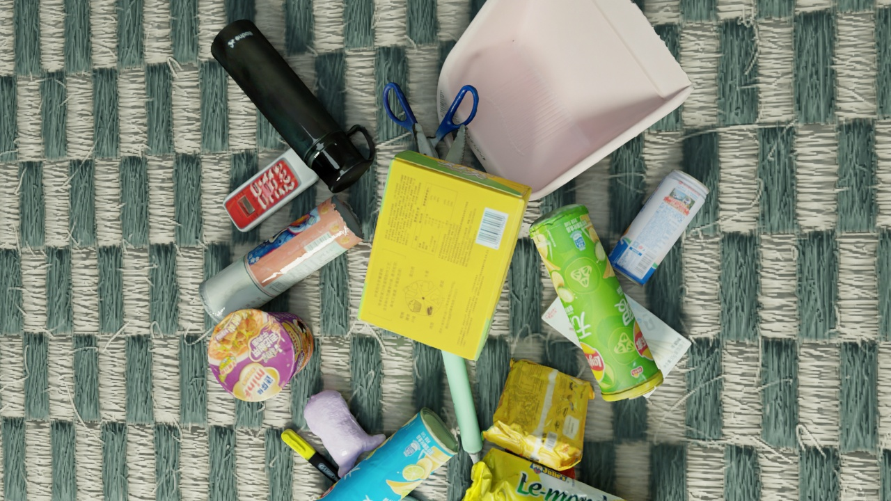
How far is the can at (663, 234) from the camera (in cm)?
73.9
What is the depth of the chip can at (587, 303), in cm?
71.8
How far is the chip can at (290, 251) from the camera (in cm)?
81.7
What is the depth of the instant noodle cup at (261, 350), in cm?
80.7
